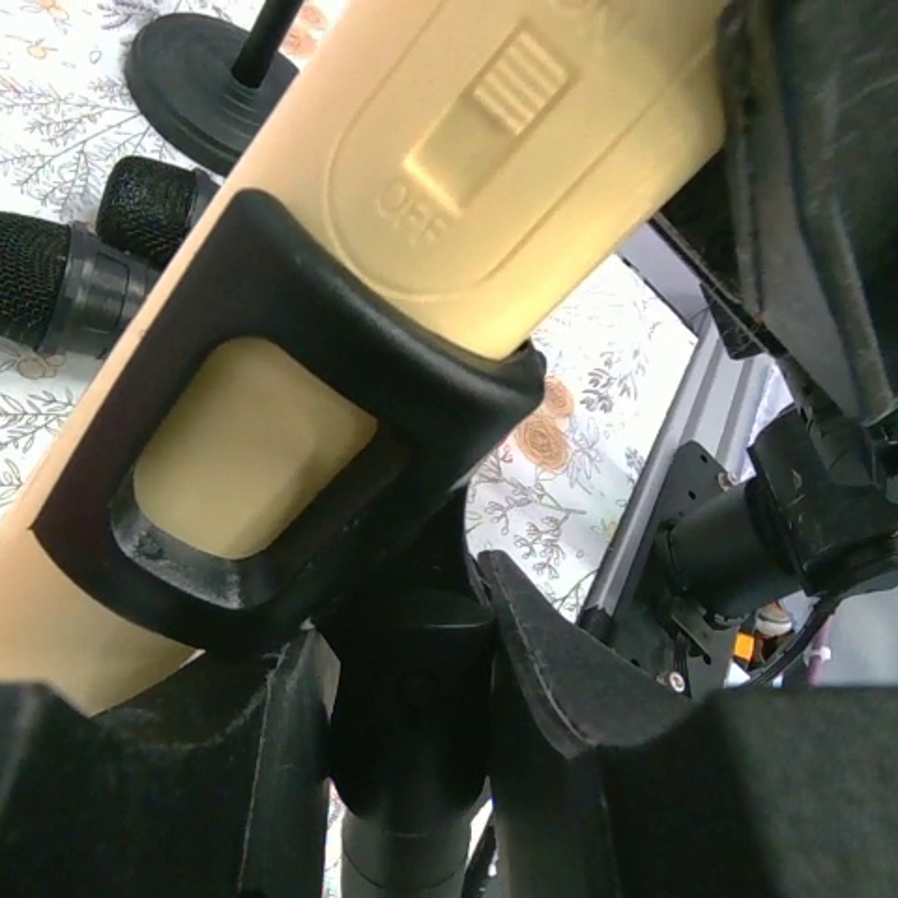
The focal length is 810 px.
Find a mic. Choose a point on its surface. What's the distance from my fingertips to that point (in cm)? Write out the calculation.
Where the fingertips would meet: pixel (416, 559), depth ≈ 14.9 cm
Mic: pixel (47, 289), depth ≈ 27.2 cm
Forward = object depth - fingertip depth = 27.2 - 14.9 = 12.3 cm
Right of the fingertips ≈ -12.7 cm
Down from the fingertips ≈ -7.6 cm
Total distance = √(forward² + right² + down²) = √(12.3² + (-12.7)² + (-7.6)²) = 19.2 cm
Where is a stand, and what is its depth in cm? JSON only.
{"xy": [206, 70], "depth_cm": 41.3}
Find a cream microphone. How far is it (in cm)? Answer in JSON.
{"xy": [487, 131], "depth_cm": 6.5}
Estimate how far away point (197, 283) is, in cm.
7.5
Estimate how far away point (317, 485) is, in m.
0.087
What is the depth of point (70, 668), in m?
0.098
